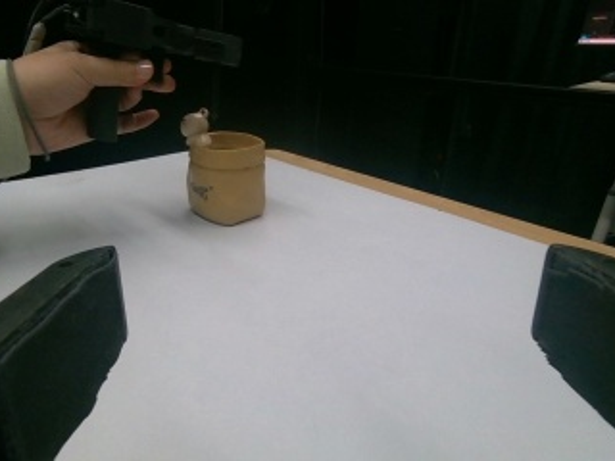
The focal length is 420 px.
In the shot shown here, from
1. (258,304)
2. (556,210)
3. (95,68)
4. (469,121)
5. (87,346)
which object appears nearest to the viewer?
(87,346)

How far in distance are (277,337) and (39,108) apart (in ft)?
0.851

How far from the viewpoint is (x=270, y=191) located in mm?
509

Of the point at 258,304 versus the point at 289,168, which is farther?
the point at 289,168

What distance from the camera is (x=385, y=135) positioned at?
5.755ft

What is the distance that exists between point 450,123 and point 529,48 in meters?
0.461

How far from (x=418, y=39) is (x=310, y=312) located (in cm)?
168.3

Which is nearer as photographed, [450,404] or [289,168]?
[450,404]

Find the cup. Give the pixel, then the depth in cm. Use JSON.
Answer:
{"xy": [227, 179], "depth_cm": 39.1}

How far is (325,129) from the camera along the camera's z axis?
5.326ft

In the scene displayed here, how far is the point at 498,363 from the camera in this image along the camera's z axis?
25.2 centimetres

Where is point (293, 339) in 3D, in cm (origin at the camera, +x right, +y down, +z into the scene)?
(-0.9, 6.8, 26.3)

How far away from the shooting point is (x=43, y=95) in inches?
12.42

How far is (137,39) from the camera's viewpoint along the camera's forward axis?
12.01 inches

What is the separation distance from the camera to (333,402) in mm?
218

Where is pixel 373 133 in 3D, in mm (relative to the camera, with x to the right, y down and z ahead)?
(277, -409, 1772)

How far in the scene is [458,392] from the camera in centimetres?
23.0

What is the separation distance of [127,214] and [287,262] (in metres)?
0.191
